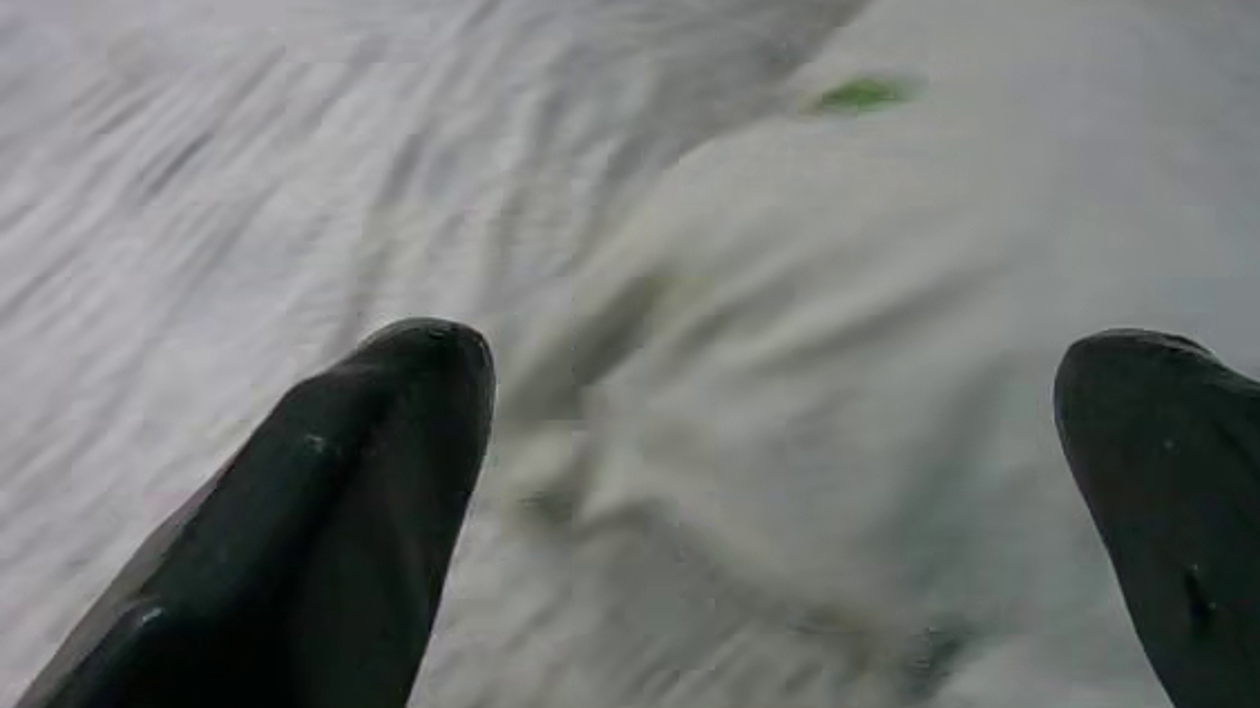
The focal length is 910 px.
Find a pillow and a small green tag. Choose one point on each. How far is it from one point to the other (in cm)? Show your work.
Pillow: pixel (1140, 106), depth ≈ 30.3 cm
Small green tag: pixel (861, 94), depth ≈ 33.9 cm
Difference in the image plane ≈ 8.9 cm
Depth difference = 33.9 − 30.3 = 3.6 cm
Distance = √(difference in the image plane² + depth difference²) = √(8.9² + 3.6²) = 9.6 cm
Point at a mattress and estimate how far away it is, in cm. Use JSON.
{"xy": [336, 79], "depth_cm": 64.2}
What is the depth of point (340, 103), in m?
0.614
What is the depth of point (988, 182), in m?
0.289
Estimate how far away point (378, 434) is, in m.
0.071
